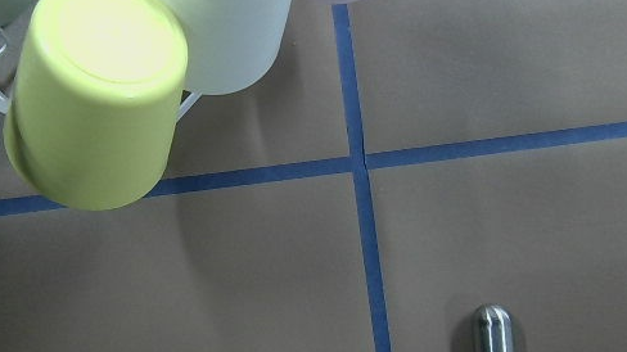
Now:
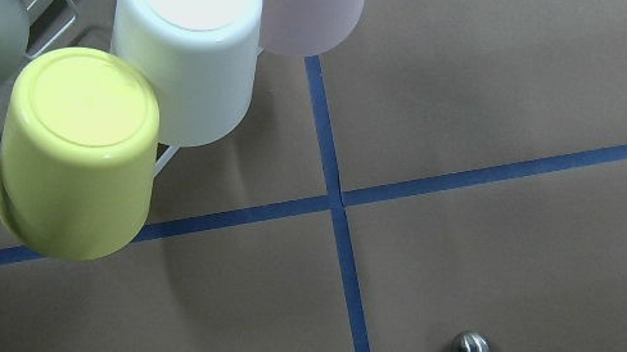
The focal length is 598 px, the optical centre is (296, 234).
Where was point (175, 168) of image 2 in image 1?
[192, 120]
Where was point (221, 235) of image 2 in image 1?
[238, 194]
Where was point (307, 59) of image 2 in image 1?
[336, 9]
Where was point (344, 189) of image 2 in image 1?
[368, 151]
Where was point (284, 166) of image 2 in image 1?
[306, 124]
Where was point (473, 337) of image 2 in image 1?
[495, 310]
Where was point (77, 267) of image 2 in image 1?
[87, 221]
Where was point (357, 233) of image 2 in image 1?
[380, 197]
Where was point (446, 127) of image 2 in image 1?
[478, 91]
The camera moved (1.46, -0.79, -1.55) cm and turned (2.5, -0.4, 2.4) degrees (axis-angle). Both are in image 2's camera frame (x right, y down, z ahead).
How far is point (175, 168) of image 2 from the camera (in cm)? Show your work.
Same point in image 1: (192, 120)
Lens distortion: small
With the camera's turn undone = (192, 120) rotated by (-2.5, 0.4, -2.4) degrees = (193, 151)
Shift in x = 193 - 175 = 18 px
Pixels from centre = 193 - 296 = -103 px
Depth = (focal length * move right - pixels from centre * move ahead) / shift = (598 * 1.46 - (-103) * (-1.55)) / 18 = (873.08 - 159.65) / 18 = 713.43 / 18 = 39.6 cm
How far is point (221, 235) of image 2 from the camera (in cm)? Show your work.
Same point in image 1: (238, 194)
Lens distortion: small
With the camera's turn undone = (238, 194) rotated by (-2.5, 0.4, -2.4) degrees = (241, 223)
Shift in x = 241 - 221 = 20 px
Pixels from centre = 241 - 296 = -55 px
Depth = (focal length * move right - pixels from centre * move ahead) / shift = (598 * 1.46 - (-55) * (-1.55)) / 20 = (873.08 - 85.25) / 20 = 787.83 / 20 = 39.4 cm
